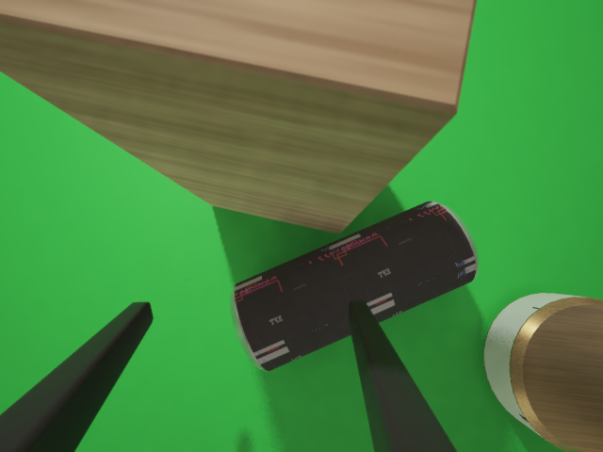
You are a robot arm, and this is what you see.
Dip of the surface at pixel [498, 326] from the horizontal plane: 90°
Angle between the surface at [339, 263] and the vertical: 58°
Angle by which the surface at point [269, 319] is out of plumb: 86°
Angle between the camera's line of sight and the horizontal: 83°
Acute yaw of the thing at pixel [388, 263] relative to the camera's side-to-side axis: 23°
